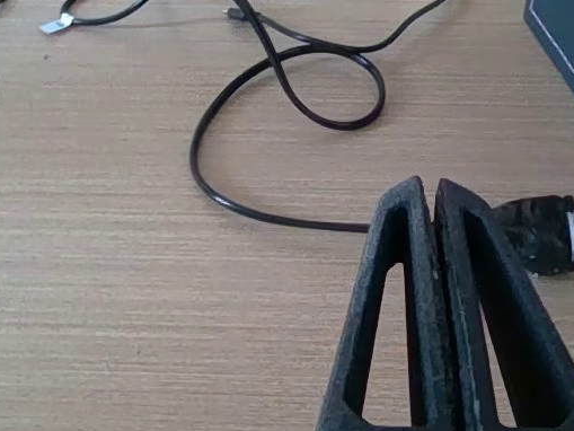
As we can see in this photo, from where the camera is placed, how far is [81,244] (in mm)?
312

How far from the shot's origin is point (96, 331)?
0.281 metres

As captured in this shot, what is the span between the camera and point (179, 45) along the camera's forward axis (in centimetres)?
40.7

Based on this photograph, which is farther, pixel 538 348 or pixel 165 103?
pixel 165 103

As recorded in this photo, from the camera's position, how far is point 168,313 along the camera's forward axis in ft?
0.932

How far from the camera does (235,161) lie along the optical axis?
0.340 m

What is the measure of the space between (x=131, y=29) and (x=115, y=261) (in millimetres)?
169

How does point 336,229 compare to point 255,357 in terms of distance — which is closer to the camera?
point 255,357

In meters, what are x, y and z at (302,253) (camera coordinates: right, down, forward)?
(0.007, 0.016, 0.299)

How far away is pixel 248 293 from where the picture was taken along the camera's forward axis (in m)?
0.287

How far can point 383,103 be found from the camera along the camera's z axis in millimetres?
354

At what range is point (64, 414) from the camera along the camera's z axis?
25.8cm

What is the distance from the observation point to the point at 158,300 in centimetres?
28.9

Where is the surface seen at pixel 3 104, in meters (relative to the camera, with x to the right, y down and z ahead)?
(-0.140, -0.055, 0.383)

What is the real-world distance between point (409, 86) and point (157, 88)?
5.05 inches

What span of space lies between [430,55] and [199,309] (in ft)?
0.629

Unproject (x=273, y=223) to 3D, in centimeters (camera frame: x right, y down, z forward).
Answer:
(-0.5, 0.4, 31.1)

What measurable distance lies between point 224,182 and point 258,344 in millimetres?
88

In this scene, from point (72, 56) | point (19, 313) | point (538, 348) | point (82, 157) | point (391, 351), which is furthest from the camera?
point (72, 56)

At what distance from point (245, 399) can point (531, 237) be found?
0.123 metres

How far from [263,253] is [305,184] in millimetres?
43

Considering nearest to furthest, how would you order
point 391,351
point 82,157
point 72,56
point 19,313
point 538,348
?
point 538,348 → point 391,351 → point 19,313 → point 82,157 → point 72,56

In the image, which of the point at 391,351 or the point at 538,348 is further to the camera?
the point at 391,351
